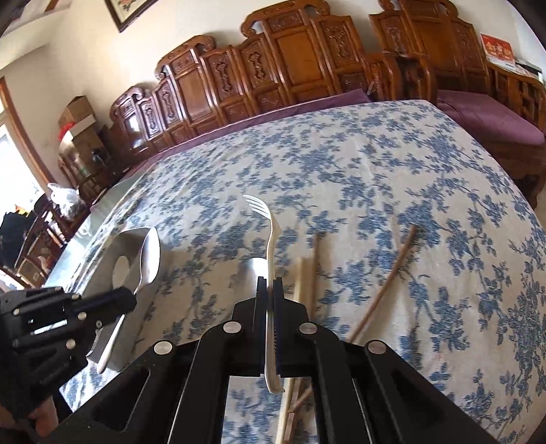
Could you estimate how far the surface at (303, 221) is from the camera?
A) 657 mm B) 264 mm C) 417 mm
B
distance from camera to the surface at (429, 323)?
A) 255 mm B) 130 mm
B
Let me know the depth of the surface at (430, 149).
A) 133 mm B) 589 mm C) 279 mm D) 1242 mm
C
